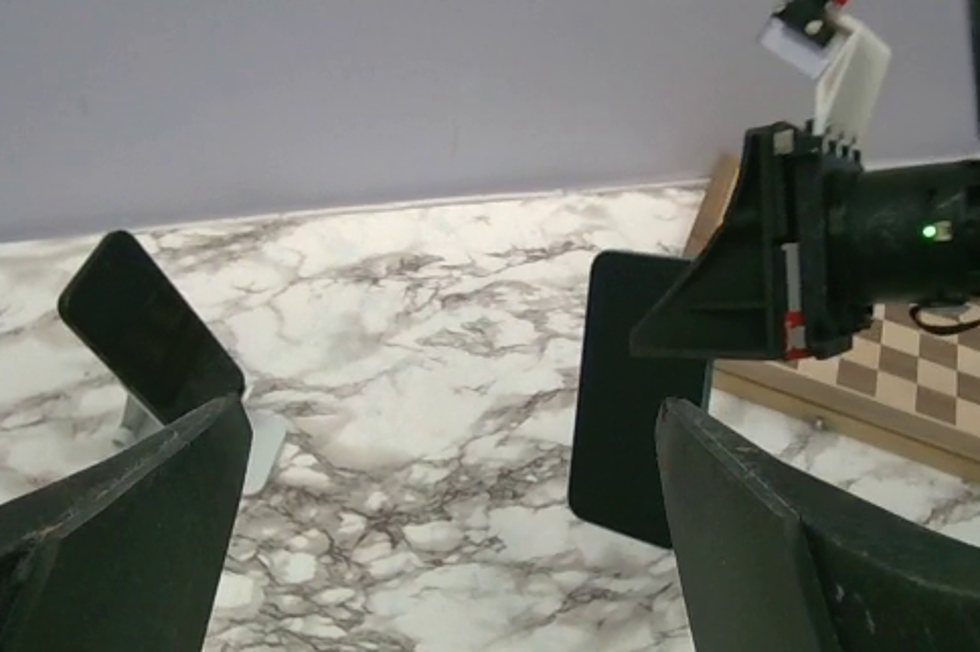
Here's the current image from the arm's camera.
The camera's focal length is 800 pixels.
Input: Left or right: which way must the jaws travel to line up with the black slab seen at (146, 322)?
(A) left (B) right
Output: (A)
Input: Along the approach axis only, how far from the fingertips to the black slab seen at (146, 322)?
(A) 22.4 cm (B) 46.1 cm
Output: (A)
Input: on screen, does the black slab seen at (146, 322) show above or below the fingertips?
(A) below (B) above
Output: (B)
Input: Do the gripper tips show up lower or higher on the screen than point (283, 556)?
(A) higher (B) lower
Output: (A)
